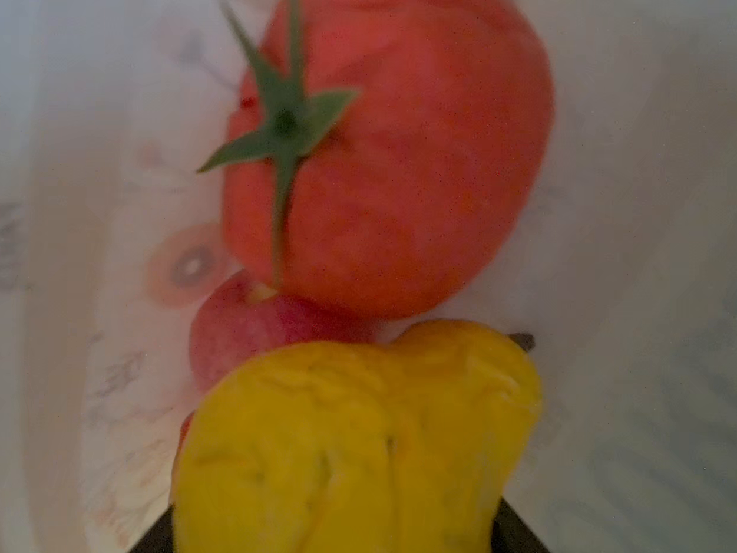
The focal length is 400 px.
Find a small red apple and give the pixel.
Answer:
(249, 328)

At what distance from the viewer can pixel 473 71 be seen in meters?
0.07

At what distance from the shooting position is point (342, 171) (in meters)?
0.08

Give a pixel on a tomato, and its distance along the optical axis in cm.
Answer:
(396, 143), 7.4 cm

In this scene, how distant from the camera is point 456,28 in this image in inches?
2.84

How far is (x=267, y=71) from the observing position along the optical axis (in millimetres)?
75

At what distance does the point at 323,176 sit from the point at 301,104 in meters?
0.01

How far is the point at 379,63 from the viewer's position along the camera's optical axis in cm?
7.1

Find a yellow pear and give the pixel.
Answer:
(353,479)

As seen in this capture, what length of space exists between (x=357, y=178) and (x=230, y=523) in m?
0.06

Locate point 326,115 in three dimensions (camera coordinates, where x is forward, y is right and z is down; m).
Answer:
(0.072, -0.008, -0.027)

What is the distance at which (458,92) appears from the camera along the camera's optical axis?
0.07 metres

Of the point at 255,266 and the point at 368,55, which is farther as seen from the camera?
the point at 255,266

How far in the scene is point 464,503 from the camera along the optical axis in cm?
6.9

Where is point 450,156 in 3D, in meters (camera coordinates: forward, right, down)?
(0.076, 0.015, -0.021)

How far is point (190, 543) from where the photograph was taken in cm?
6.1

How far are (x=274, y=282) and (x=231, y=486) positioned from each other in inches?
1.71

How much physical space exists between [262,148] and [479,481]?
2.81 inches
